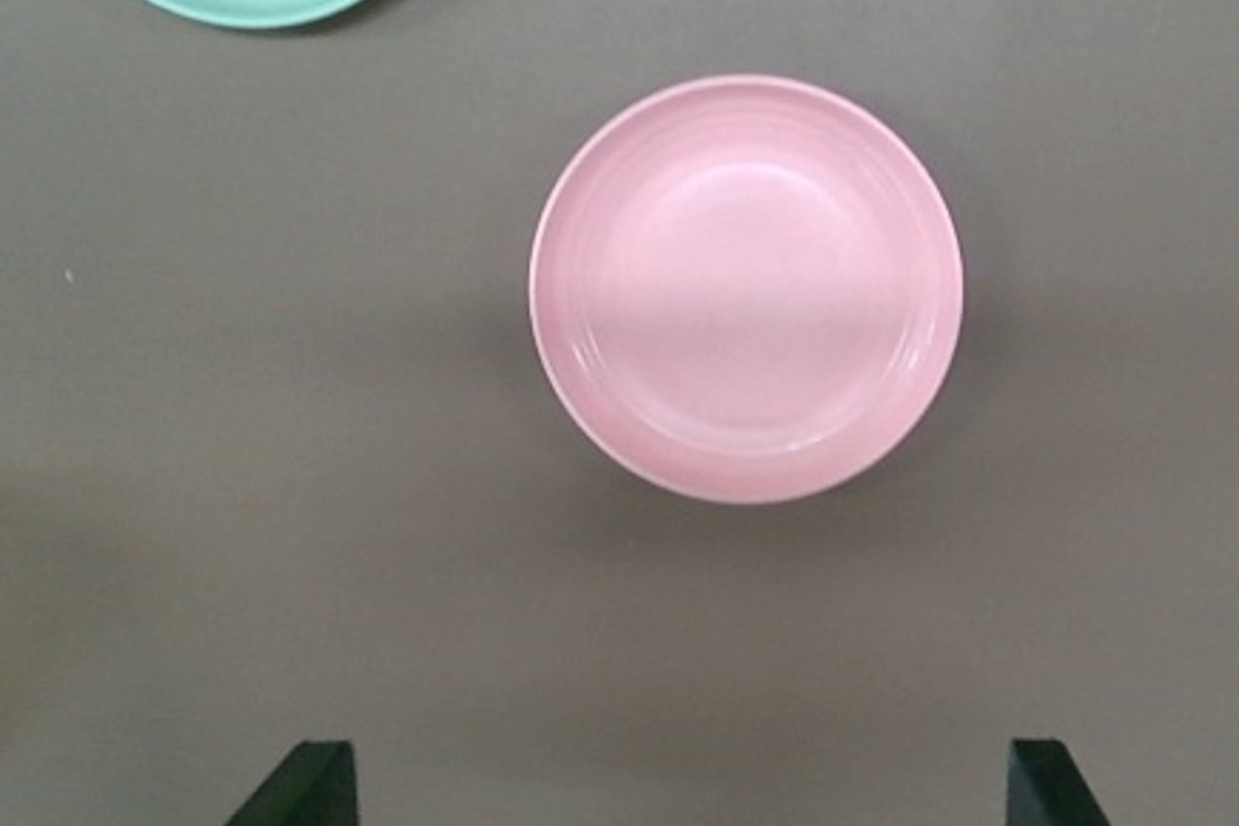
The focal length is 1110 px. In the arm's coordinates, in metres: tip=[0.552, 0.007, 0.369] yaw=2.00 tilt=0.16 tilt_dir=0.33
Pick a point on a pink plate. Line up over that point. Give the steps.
Pink plate: at (741, 257)
Going straight down, the gripper lands at: (745, 284)
Gap right in the image ≈ -0.001 m
Gap up in the image ≈ 0.012 m
Image right, in the arm's axes = (cos(yaw), sin(yaw)) = (cos(2.00), sin(2.00)) = (-0.416, 0.909)
Image up, in the arm's axes = (-sin(yaw), cos(yaw)) = (-0.909, -0.416)
Move = gap right × image right + gap up × image up = -0.001 × (-0.416, 0.909) + 0.012 × (-0.909, -0.416) = (-0.010, -0.006) m
Target = tip + move = (0.552, 0.007) + (-0.010, -0.006) = (0.542, 0.001) m
Length of the move = √((-0.010)² + (-0.006)²) = 0.012 m
Lined up to begin with (within 0.02 m)? 0.012 < 0.02, so yes
